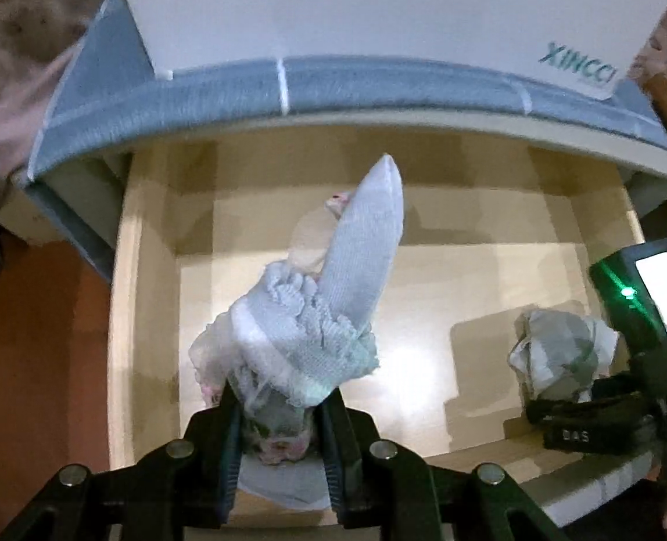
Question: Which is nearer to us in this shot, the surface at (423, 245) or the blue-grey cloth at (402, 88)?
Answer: the blue-grey cloth at (402, 88)

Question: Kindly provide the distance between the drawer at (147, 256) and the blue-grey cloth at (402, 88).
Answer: 6.7 in

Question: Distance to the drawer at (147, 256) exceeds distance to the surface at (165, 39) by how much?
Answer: 2.8 in

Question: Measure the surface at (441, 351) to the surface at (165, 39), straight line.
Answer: 10.2 in

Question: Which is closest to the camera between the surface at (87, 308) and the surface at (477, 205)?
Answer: the surface at (477, 205)

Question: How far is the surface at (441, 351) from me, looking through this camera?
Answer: 10.0 in

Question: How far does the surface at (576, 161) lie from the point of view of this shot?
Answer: 11.9 in

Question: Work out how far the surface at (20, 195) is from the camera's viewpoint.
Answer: 15.4 in

